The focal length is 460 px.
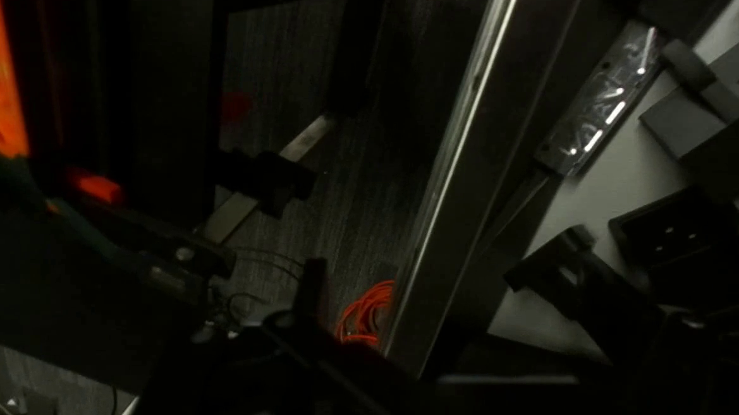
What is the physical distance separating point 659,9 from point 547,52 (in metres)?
0.072

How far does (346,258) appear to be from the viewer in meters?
1.311

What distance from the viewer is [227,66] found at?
1120 mm

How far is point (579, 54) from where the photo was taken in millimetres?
192

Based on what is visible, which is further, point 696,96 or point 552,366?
point 552,366

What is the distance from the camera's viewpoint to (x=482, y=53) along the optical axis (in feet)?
0.463

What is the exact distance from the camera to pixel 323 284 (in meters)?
0.137

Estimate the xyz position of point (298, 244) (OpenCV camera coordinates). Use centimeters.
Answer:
(-20.5, 10.8, 133.0)

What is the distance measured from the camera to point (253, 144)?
1.205m

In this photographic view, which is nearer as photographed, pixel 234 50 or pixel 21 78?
pixel 21 78

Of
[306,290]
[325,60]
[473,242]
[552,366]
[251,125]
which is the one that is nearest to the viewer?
[306,290]

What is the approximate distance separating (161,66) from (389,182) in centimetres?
96.5

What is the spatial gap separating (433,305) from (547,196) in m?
0.088

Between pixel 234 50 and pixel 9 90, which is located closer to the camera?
pixel 9 90

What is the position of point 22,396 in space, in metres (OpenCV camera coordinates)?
(-1.461, 0.800, 1.940)

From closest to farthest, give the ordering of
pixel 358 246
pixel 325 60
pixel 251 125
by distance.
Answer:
1. pixel 325 60
2. pixel 251 125
3. pixel 358 246

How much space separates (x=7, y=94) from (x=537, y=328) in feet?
0.914

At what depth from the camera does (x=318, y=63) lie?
3.481 feet

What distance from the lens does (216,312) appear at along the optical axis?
1531 millimetres

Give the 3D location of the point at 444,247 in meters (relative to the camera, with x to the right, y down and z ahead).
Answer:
(0.027, 0.014, 0.167)

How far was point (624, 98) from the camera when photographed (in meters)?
0.189

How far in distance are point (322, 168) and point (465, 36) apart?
0.467 meters

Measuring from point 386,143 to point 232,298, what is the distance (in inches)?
29.68
